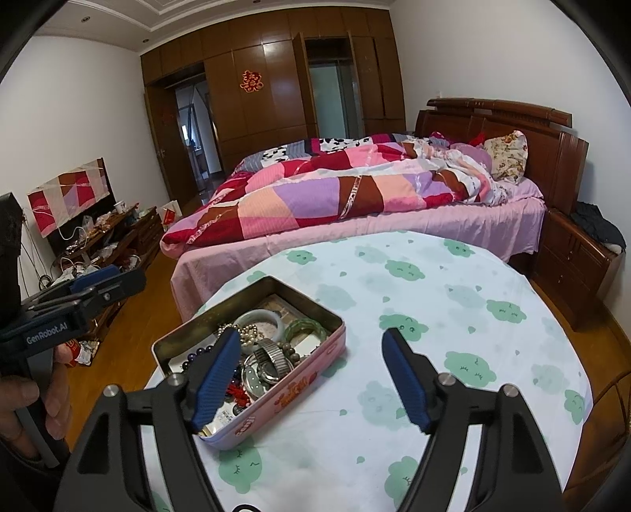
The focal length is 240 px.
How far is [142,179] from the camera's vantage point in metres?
2.29

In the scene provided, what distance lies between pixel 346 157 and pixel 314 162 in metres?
0.17

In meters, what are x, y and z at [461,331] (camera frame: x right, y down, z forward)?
(0.201, 0.082, 0.263)

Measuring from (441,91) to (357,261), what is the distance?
2.73 m

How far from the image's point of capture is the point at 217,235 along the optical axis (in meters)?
0.88

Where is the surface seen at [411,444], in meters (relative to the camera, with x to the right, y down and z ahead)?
(0.099, 0.168, 0.170)

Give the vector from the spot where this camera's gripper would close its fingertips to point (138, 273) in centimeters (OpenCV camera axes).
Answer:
(-12.6, -3.3, 1.8)

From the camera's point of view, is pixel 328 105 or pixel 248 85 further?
pixel 328 105

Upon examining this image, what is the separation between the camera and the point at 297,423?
0.21 m

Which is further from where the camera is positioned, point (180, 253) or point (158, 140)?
point (158, 140)

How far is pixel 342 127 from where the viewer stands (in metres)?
3.50

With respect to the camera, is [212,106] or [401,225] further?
[212,106]

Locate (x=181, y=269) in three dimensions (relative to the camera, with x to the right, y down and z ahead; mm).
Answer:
(-501, 2, 869)

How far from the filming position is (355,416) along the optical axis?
0.21 metres

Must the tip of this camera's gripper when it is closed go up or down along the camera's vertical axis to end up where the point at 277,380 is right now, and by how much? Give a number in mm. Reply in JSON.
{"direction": "down", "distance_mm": 84}

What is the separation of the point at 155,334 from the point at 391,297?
1353 mm

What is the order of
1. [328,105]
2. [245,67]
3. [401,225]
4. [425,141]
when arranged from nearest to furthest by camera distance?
[401,225], [425,141], [245,67], [328,105]

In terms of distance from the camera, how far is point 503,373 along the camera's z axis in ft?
0.64

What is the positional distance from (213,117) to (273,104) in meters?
0.83

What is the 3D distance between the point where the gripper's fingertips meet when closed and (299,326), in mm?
185

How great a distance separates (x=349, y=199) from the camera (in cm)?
89.2

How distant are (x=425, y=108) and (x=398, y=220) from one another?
2.50 m

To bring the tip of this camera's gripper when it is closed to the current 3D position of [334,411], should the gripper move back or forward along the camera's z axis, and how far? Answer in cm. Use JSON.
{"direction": "forward", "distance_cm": 9.0}

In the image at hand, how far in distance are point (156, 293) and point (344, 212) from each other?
4.666 ft

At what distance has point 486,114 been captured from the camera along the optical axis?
122.5cm

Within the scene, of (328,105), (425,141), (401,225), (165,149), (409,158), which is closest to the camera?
(401,225)

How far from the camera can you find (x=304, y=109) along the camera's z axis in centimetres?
268.9
